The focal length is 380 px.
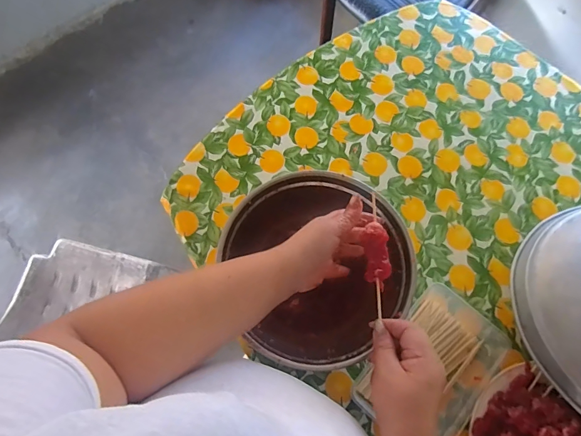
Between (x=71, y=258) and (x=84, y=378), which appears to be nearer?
(x=84, y=378)

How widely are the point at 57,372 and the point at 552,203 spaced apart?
803 mm

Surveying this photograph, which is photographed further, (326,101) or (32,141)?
(32,141)

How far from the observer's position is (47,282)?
992 millimetres

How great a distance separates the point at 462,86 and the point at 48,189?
1.547 meters

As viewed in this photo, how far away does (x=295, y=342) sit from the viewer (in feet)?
2.050

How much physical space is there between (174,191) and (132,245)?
2.746ft

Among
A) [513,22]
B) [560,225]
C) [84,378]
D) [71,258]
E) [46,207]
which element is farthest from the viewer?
[46,207]

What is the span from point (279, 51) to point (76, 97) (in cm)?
89.8

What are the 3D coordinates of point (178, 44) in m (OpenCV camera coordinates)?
(-0.503, -0.774, 1.683)

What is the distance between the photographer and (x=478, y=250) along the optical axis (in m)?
0.690

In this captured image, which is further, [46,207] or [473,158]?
[46,207]

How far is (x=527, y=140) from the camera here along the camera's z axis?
749 millimetres

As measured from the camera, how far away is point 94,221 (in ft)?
4.839

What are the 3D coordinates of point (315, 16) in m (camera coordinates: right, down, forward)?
(0.112, -0.890, 1.664)

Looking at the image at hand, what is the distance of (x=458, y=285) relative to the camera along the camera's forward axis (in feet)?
2.175

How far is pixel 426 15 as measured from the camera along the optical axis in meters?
0.847

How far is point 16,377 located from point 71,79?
1.747 metres

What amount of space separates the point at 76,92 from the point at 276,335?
1.530m

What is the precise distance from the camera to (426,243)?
686mm

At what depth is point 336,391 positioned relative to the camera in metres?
0.615

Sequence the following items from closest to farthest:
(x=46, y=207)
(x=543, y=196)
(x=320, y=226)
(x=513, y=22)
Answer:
(x=320, y=226)
(x=543, y=196)
(x=513, y=22)
(x=46, y=207)

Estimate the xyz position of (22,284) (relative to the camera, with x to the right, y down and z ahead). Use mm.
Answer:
(-715, 176, 1005)
